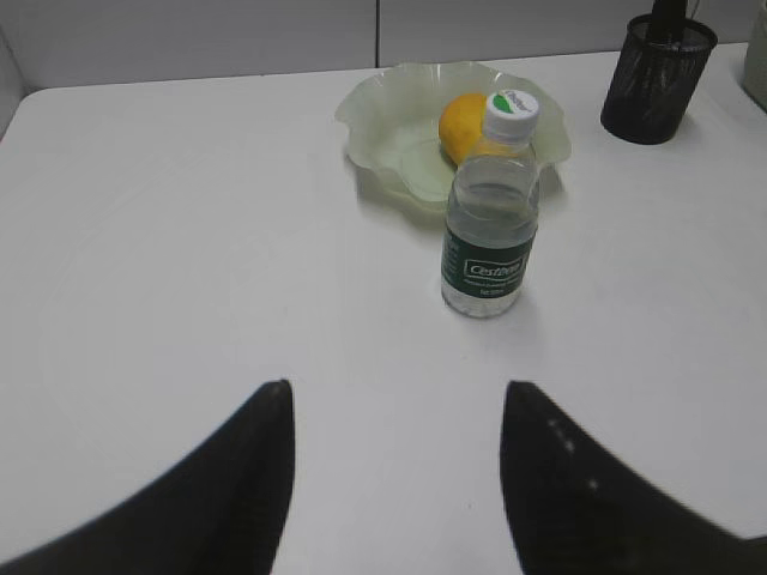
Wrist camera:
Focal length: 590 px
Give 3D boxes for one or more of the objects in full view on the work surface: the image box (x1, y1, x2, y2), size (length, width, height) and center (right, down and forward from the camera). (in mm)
1. clear plastic water bottle: [442, 90, 539, 317], [53, 37, 169], [71, -41, 391] mm

